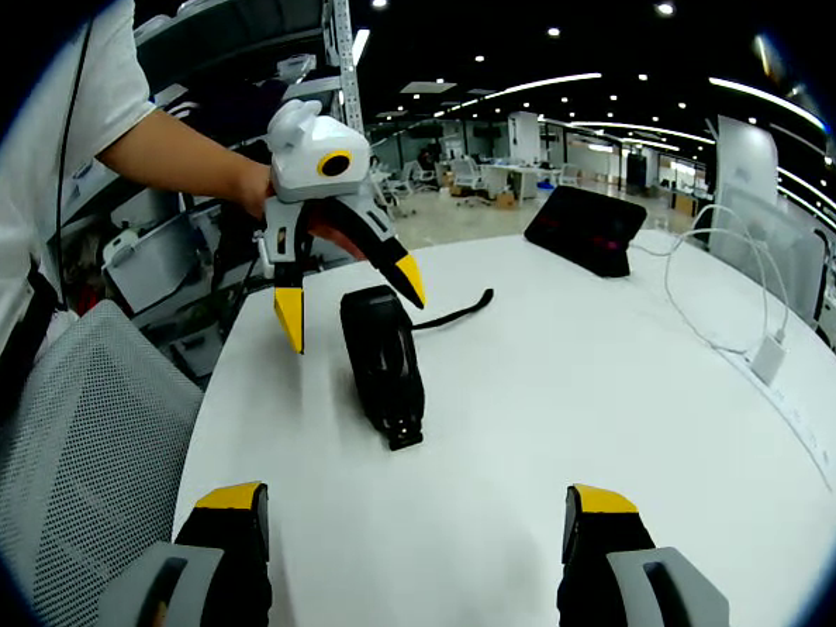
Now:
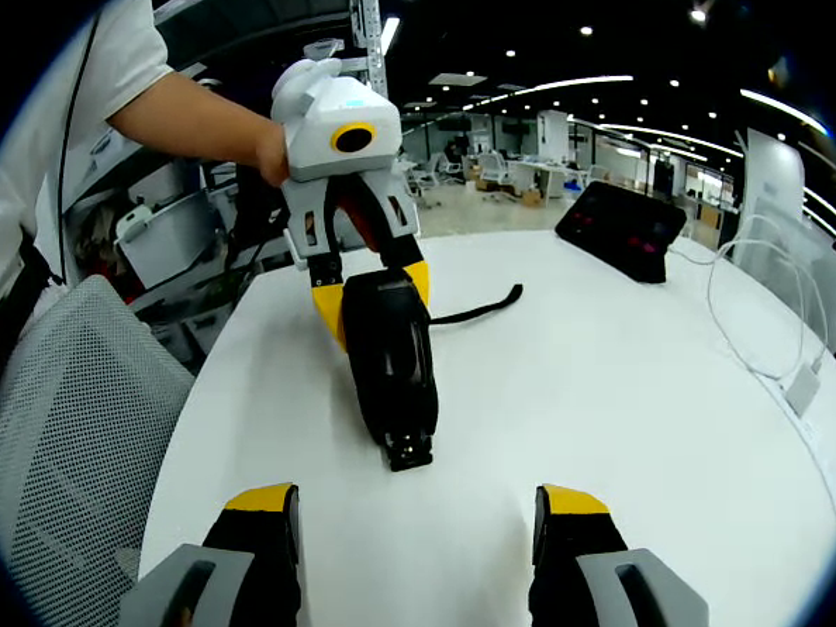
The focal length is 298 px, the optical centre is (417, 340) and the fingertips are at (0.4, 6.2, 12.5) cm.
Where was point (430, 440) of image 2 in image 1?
[420, 422]
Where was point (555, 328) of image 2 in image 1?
[524, 325]
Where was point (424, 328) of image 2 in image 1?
[408, 332]
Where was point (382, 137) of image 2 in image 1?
[358, 163]
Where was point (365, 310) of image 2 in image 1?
[359, 319]
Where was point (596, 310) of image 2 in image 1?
[561, 306]
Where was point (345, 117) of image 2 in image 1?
[329, 146]
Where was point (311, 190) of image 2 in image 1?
[293, 210]
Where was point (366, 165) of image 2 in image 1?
[347, 189]
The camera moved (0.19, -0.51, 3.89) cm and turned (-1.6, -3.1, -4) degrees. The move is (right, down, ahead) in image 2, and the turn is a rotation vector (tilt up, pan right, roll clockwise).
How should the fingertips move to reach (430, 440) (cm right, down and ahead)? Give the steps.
Same point in image 1: (420, 422)
Lens distortion: too large to triangulate
Estimated depth ≈ 16.4 cm
Right of the camera ≈ 0.8 cm
Down from the camera ≈ 5.7 cm
From the fingertips = (right, down, depth) − fingertips = (0.8, 5.7, 16.4) − (0.4, 6.2, 12.5) = (0.4, -0.5, 3.9) cm
Is that point where the fingertips would close? no
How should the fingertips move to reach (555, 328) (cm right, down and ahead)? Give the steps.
Same point in image 1: (524, 325)
Lens distortion: too large to triangulate
Estimated depth ≈ 25.9 cm
Right of the camera ≈ 12.9 cm
Down from the camera ≈ -1.1 cm
From the fingertips = (right, down, depth) − fingertips = (12.9, -1.1, 25.9) − (0.4, 6.2, 12.5) = (12.5, -7.3, 13.4) cm
Is that point where the fingertips would close? no
